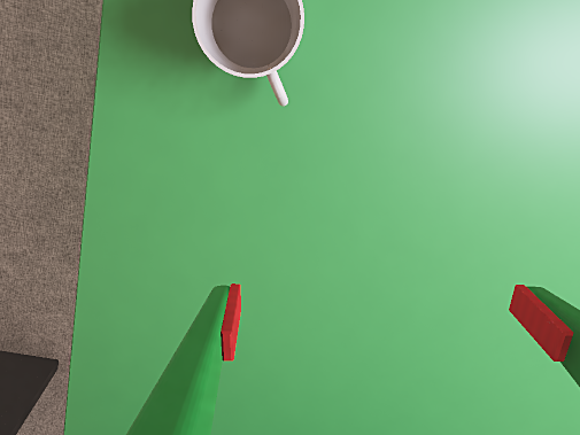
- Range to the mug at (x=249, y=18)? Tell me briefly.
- From the viewpoint of this photo, the mug at (x=249, y=18) is 403 millimetres away.
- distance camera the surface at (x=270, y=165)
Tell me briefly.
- The distance from the camera to the surface at (x=270, y=165) is 474 millimetres.
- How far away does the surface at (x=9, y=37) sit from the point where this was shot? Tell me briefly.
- The camera sees the surface at (x=9, y=37) at a depth of 1032 millimetres.
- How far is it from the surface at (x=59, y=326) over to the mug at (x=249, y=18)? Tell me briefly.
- Taking depth into account, the surface at (x=59, y=326) and the mug at (x=249, y=18) are 1429 millimetres apart.
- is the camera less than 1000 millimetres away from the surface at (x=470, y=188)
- Yes
